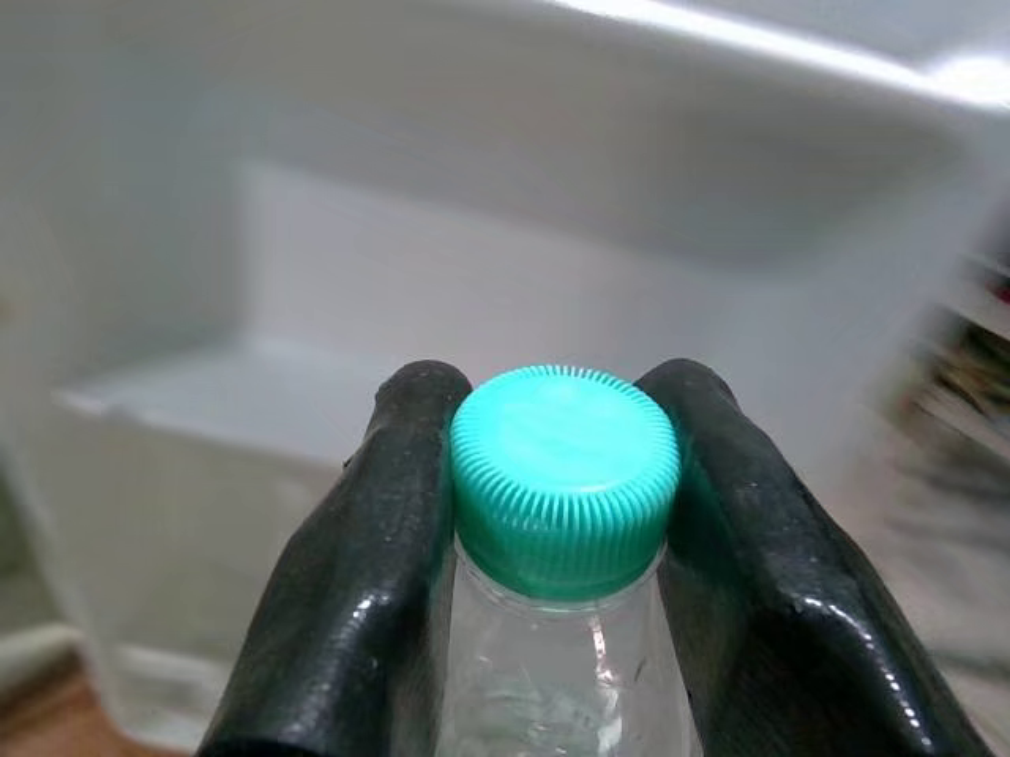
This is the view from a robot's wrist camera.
To grasp the teal cap, the gripper must open about 3 cm.
From the lens, the teal cap is about 8 cm away.
Judging by eye, the pale shelf ledge at (278, 398) is 32 cm from the camera.
